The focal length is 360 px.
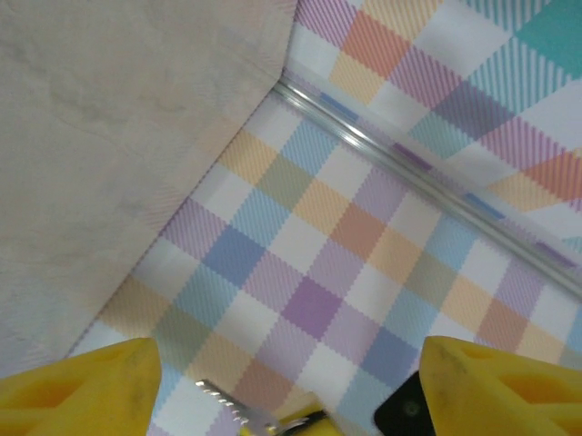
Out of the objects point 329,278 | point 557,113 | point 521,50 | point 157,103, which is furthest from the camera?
point 329,278

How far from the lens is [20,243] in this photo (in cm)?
26.3

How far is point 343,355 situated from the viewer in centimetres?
66.5

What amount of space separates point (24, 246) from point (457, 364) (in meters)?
0.307

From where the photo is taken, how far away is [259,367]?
2.099ft

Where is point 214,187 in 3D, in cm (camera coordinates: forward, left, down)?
(69.1, 13.8, -6.1)

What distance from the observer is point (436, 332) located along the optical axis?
0.699 meters

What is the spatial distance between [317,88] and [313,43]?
0.109 m

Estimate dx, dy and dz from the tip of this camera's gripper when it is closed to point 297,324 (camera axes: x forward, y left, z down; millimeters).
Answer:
(572, -22, 161)

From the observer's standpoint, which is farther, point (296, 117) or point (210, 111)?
point (296, 117)

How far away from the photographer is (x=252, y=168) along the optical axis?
27.99 inches

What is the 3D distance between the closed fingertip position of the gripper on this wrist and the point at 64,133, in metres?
0.224

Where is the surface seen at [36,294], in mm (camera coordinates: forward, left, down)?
(333, 235, 71)

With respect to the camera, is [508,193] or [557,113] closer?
[557,113]

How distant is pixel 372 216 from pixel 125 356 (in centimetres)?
68.6

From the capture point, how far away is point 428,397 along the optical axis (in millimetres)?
88

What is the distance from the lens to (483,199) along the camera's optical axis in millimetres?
700

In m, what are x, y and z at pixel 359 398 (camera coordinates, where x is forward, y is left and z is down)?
(0.655, -0.136, 0.331)

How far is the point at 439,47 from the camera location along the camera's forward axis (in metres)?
0.472

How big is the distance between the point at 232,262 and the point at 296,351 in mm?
202

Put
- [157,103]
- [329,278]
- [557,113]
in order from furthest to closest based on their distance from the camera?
[329,278]
[557,113]
[157,103]

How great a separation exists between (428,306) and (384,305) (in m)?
0.094

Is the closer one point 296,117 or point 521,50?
point 521,50

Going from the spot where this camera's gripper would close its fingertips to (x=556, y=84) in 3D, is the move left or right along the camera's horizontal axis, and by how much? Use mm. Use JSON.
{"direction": "right", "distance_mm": 327}

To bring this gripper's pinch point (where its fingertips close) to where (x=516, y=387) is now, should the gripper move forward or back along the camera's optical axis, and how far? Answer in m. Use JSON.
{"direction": "back", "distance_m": 0.022}

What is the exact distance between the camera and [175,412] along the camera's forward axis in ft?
1.984

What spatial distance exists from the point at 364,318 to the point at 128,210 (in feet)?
1.558
